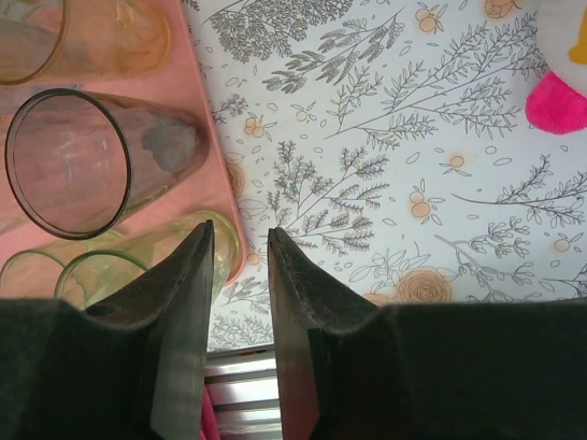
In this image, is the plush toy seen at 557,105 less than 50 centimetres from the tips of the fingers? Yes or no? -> yes
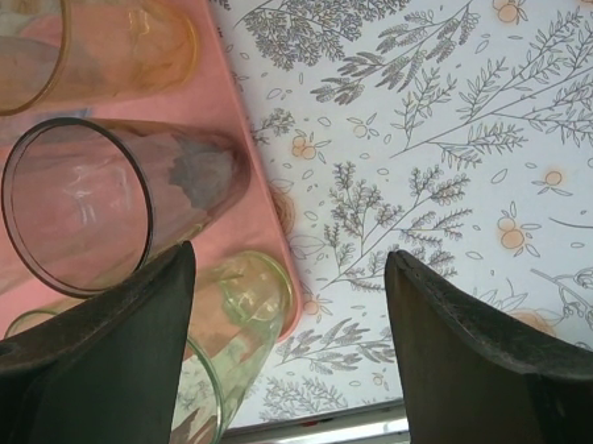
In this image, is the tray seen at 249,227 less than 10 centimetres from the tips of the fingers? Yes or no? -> no
